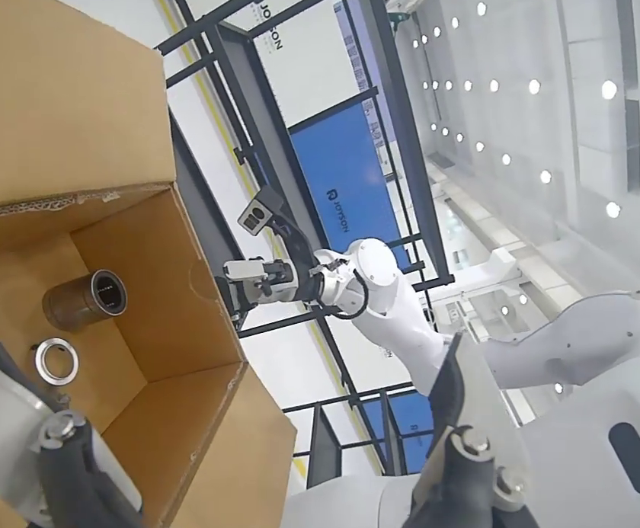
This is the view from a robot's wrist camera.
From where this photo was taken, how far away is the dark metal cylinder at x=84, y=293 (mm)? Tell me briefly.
Estimated at 342 millimetres.
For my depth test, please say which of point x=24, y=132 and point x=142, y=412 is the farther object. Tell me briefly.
It would be point x=142, y=412.
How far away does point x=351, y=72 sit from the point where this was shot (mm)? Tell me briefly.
Its depth is about 2857 millimetres.
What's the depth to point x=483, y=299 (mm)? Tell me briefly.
It's roughly 5621 millimetres from the lens.
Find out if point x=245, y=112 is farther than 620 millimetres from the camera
yes
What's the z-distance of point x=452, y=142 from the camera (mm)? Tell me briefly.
That's 6264 millimetres.
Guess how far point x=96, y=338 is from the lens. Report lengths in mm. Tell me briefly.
Approximately 402 millimetres.
